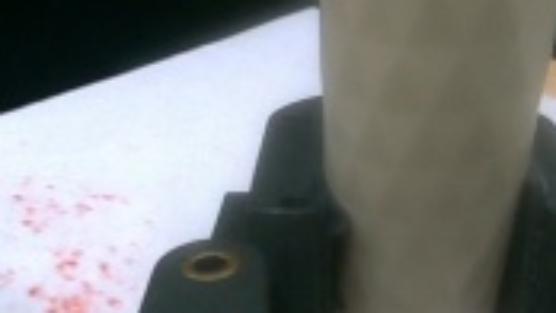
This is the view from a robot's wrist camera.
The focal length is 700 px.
I need to know: is point <39, 84> over 2000 mm from the camera? Yes or no?
=> No.
distance camera point <385, 97>
Answer in a sentence.
=> Along the camera's viewing axis, point <385, 97> is 69 mm out.
Say the depth of point <448, 84>. Answer in a sentence.
=> The z-distance from the camera to point <448, 84> is 66 mm.
Is point <541, 285> more distant from the camera than 200 mm? Yes or no?
=> No.
Relative to the camera, is point <167, 183> farther off than point <154, 39>? Yes or no?
=> No.
From the camera, how far is point <391, 135>? Answer in a sentence.
=> Along the camera's viewing axis, point <391, 135> is 71 mm out.
How far is point <39, 84> from point <167, 183>? Answer in a sentence.
=> The distance from point <39, 84> to point <167, 183> is 894 mm.
